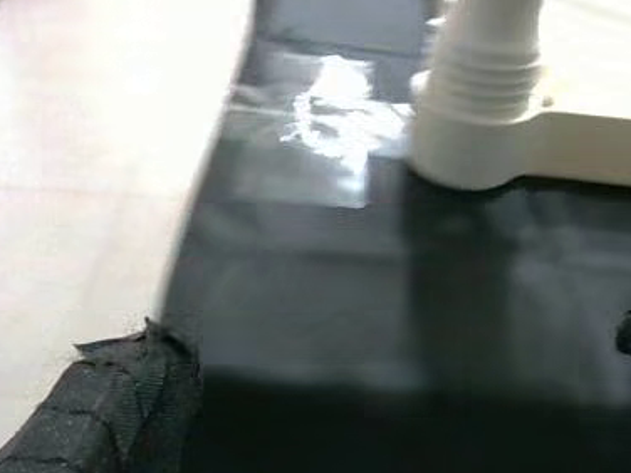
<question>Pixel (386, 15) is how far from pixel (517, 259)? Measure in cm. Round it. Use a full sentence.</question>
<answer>A straight line from pixel (517, 259) to pixel (386, 15) would be 23 centimeters long.</answer>
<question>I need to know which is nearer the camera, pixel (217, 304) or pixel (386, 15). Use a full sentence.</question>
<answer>Between pixel (386, 15) and pixel (217, 304), the nearer to the camera turns out to be pixel (217, 304).</answer>
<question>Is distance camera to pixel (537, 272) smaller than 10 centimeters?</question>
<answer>No.</answer>
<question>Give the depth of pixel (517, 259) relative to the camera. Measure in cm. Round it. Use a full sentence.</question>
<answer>The distance from the camera to pixel (517, 259) is 25 centimeters.</answer>
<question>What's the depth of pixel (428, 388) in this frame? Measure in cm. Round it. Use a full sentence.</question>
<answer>The camera is separated from pixel (428, 388) by 20 centimeters.</answer>
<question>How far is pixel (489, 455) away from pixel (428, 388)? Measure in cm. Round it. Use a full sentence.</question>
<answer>The distance from pixel (489, 455) to pixel (428, 388) is 3 centimeters.</answer>
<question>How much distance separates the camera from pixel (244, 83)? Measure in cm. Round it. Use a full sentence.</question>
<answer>In camera coordinates, pixel (244, 83) has a depth of 35 centimeters.</answer>
